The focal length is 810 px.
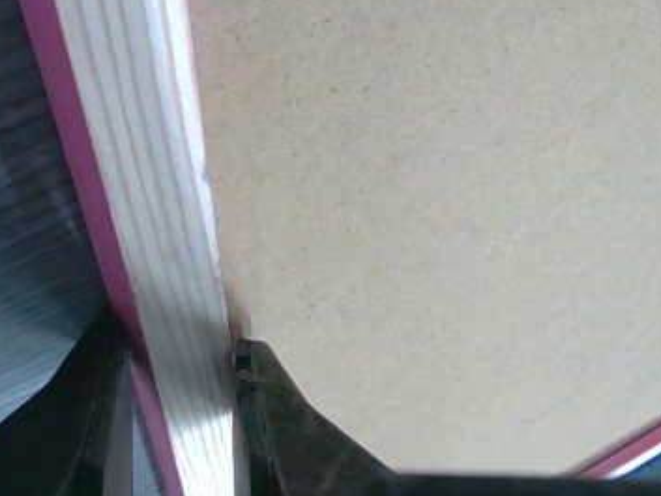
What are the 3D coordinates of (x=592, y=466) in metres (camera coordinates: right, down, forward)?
(0.106, 0.091, 0.354)

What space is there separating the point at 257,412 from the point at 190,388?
0.057 m

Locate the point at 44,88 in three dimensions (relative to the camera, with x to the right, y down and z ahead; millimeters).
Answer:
(-39, -22, 105)

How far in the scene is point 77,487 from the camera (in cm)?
7.5

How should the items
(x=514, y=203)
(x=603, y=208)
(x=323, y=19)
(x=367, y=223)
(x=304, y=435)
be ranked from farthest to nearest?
(x=603, y=208) > (x=514, y=203) > (x=367, y=223) > (x=323, y=19) > (x=304, y=435)

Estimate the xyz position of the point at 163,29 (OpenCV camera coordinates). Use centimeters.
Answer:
(-2.2, -2.9, 10.6)

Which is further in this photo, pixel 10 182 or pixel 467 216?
pixel 467 216

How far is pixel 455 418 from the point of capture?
24.7cm

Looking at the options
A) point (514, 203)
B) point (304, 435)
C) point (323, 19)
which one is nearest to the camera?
point (304, 435)

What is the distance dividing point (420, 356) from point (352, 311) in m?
0.037

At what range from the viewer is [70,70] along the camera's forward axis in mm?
101

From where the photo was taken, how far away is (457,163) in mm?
166

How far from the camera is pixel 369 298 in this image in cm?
18.2

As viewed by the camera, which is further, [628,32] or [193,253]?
[628,32]

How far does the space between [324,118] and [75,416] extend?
0.220 ft

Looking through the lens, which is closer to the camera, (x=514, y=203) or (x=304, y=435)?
(x=304, y=435)

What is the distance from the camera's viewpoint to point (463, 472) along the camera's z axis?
10.95 inches

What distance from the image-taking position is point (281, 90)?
0.420 feet

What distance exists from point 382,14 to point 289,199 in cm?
3.6

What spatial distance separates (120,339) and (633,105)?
0.402 feet

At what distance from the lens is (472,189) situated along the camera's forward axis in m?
0.175

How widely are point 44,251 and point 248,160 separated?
0.037 m

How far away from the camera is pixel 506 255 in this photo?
7.91 inches
